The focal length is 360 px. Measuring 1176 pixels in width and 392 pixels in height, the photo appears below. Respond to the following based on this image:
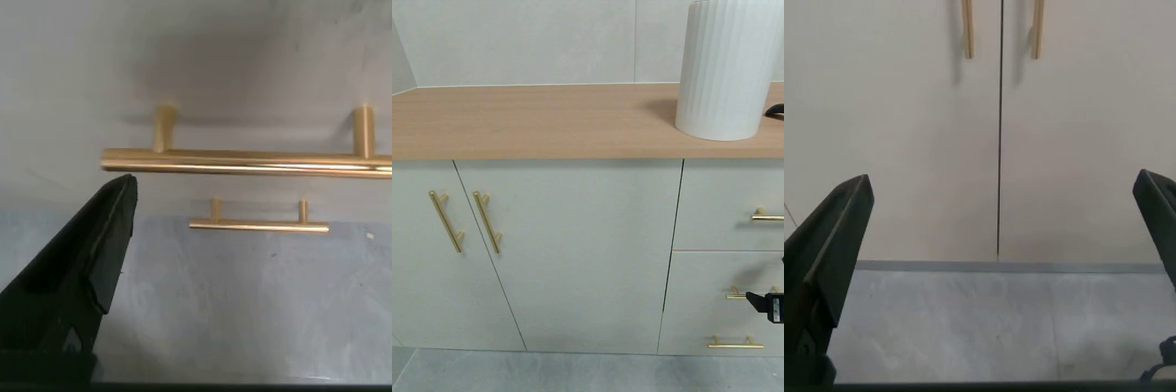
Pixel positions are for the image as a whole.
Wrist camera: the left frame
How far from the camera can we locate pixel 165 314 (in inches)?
21.82

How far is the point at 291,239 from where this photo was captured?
540mm

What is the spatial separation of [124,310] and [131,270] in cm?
6.0

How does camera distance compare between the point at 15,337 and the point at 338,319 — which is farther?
the point at 338,319

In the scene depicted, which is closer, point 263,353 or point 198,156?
point 198,156

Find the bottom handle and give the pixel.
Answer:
(258, 227)

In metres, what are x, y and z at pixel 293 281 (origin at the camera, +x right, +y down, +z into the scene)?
(0.148, 0.130, 0.525)

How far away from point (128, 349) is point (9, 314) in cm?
52.0

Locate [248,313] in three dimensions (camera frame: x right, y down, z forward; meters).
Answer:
(0.080, 0.178, 0.529)

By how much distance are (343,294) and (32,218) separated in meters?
0.515

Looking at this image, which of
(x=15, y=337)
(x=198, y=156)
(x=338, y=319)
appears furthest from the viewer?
(x=338, y=319)

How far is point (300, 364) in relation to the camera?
1.639ft

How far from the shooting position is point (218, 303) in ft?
1.778

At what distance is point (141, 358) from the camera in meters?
0.551

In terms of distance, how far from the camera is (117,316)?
1.870 ft

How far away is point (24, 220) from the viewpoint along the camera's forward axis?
0.632 meters

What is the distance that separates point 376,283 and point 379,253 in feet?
0.151

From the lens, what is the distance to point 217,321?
0.537 meters
